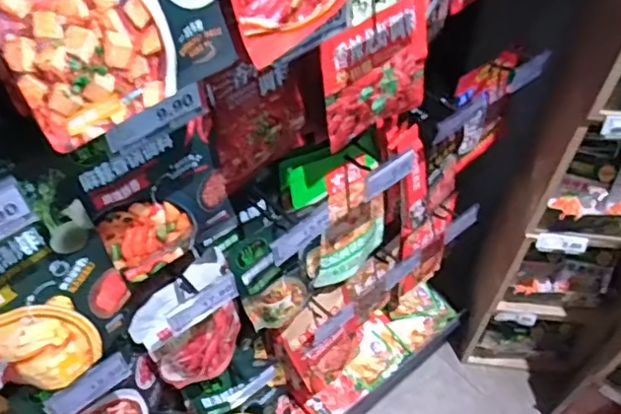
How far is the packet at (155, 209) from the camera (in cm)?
64.2
